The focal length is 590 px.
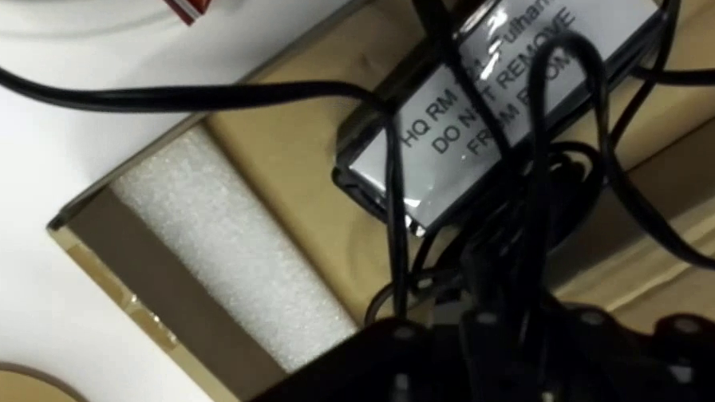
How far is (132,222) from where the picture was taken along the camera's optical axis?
0.725ft

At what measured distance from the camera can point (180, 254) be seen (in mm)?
233

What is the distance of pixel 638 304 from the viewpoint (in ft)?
0.710

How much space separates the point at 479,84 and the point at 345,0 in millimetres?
63

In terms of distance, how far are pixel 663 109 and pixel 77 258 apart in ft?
0.741

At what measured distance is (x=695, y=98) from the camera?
0.768ft

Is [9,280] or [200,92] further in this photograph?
[9,280]

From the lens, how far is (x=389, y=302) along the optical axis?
25.2 centimetres

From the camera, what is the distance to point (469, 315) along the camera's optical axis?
0.125m

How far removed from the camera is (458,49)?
0.183 metres

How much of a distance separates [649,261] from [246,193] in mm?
155

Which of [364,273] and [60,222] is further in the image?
[364,273]

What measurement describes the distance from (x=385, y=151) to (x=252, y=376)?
105 mm

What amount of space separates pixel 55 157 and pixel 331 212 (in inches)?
4.14

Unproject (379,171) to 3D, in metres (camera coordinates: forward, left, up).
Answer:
(0.202, -0.008, 0.010)

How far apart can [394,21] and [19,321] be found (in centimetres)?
19.5

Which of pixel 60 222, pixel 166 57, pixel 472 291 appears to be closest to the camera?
pixel 472 291

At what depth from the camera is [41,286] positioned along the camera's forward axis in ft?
0.802

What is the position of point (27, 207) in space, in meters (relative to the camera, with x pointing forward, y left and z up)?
(0.233, 0.127, -0.003)

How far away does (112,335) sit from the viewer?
0.835ft

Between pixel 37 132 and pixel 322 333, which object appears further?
pixel 322 333

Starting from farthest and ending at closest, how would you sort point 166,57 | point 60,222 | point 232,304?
point 232,304 > point 166,57 > point 60,222

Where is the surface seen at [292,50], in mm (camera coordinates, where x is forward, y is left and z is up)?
(211, 23, 53)
